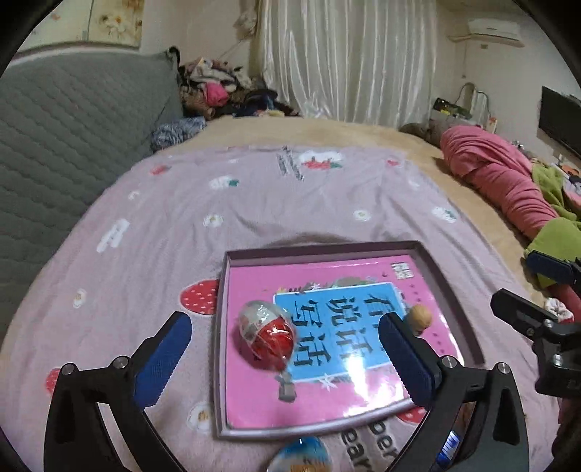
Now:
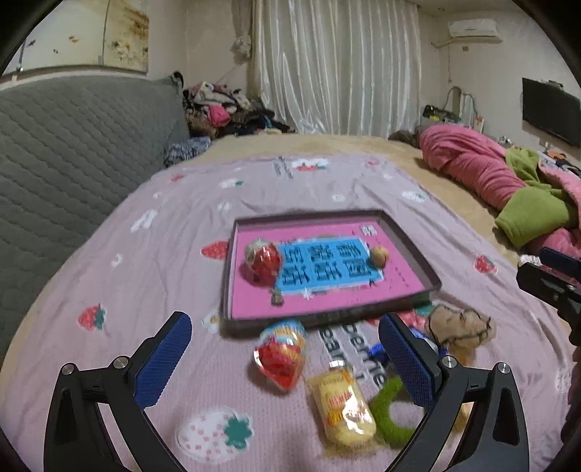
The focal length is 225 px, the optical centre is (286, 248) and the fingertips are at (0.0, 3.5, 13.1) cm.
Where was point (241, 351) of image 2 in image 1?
[243, 455]
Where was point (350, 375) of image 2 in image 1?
out of view
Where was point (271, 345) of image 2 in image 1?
out of view
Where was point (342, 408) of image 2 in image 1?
out of view
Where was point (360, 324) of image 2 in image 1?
[390, 420]
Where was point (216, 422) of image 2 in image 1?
out of view
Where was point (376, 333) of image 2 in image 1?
[407, 429]
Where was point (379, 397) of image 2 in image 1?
out of view
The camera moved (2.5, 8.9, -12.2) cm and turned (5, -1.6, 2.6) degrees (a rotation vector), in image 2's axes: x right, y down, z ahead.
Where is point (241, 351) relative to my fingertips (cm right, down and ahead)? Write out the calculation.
In image 1: (243, 455)
Lens distortion: too large to triangulate
Depth by eye ≈ 23.8 cm
Right of the camera ≈ -5.2 cm
Down from the camera ≈ 11.9 cm
From the fingertips = (right, down, depth) - fingertips = (-5.2, 11.9, 23.8) - (0.0, 3.5, 13.1) = (-5.2, 8.4, 10.7) cm
Would closing now pinch that exact spot? no
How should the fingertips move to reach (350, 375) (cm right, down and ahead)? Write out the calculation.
In image 1: out of view, so can't triangulate
Depth by eye ≈ 18.4 cm
Right of the camera ≈ 6.1 cm
Down from the camera ≈ 12.1 cm
From the fingertips = (right, down, depth) - fingertips = (6.1, 12.1, 18.4) - (0.0, 3.5, 13.1) = (6.1, 8.6, 5.3) cm
Would closing now pinch that exact spot? no
